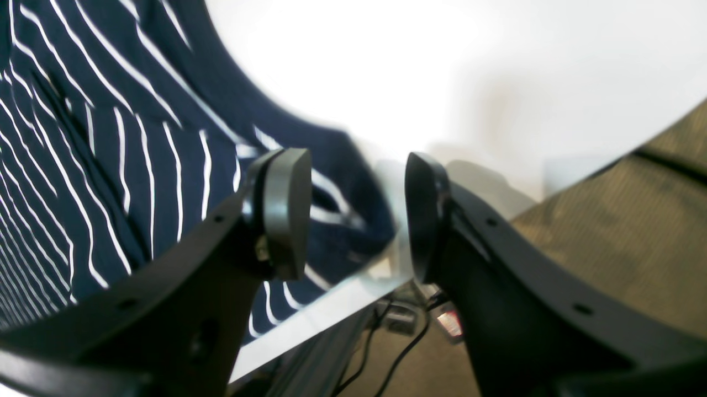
Operator: Give the depth of the surface at (525,186) relative to the camera.
Robot: 138 mm
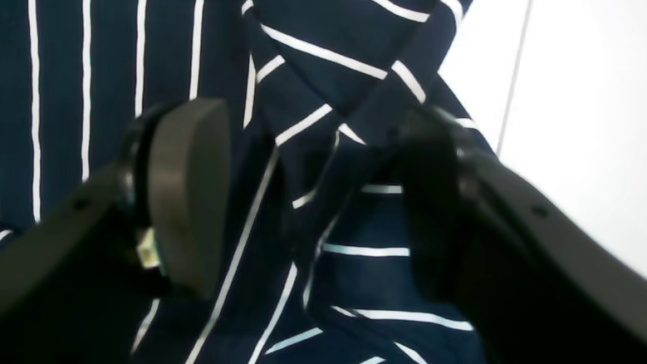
Operator: Give the depth of the surface at (552,45) relative to the camera.
Robot: 185 mm
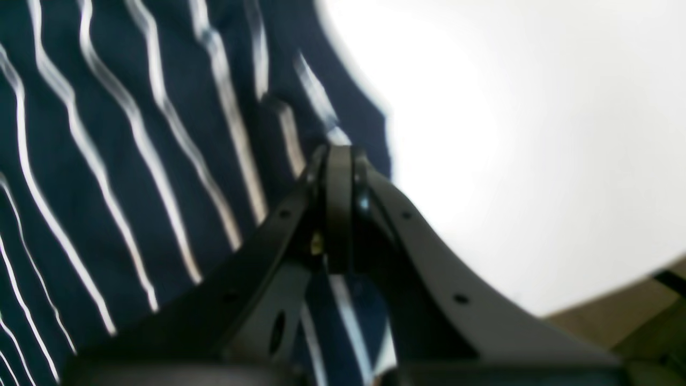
Operator: Give the depth of the surface at (658,81) relative to the camera.
Robot: 142 mm
